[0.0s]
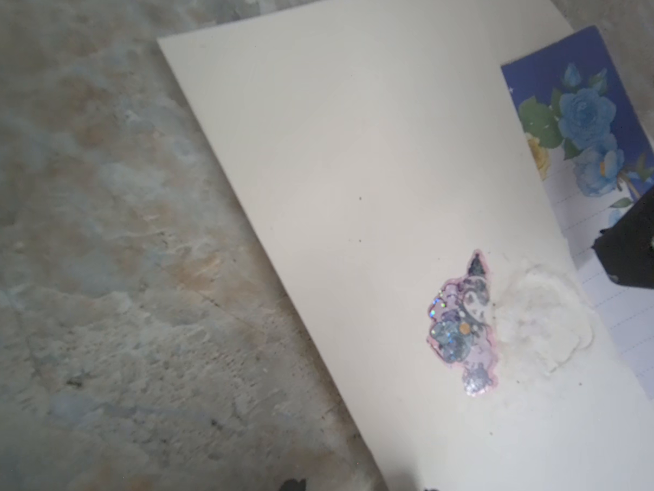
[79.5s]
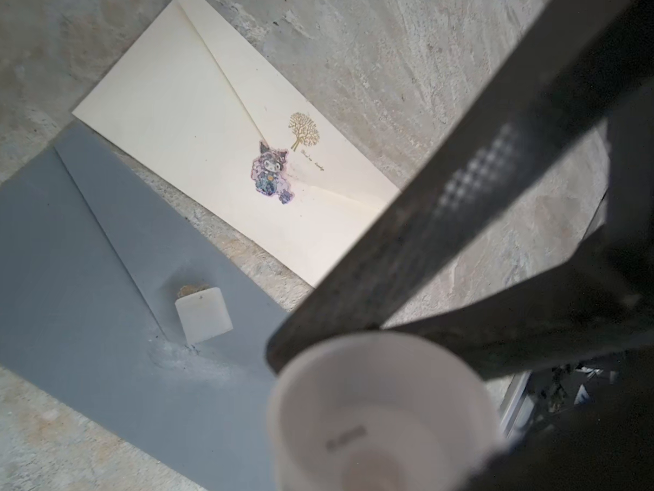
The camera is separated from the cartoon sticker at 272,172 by 26.5 cm.
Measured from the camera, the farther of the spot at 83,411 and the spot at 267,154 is the spot at 267,154.
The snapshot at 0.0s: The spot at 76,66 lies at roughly 10.3 cm from the camera.
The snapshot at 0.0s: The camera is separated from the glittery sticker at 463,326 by 10.7 cm.
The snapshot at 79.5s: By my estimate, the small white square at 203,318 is 22.6 cm from the camera.
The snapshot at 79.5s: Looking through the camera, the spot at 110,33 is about 23.7 cm away.
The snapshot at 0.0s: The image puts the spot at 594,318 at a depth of 11.8 cm.
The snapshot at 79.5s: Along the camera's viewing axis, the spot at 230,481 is 22.2 cm out.
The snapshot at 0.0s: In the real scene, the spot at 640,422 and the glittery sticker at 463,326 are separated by 8.0 cm, point to point.
